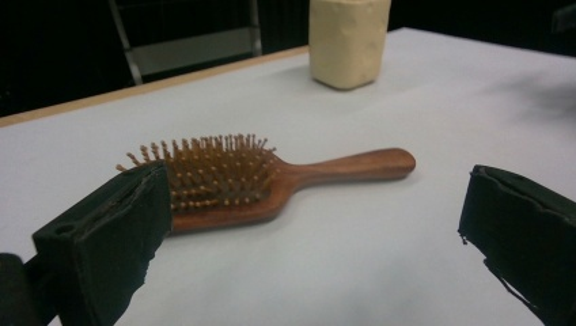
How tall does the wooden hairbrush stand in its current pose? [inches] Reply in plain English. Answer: It's 1.6 inches tall.
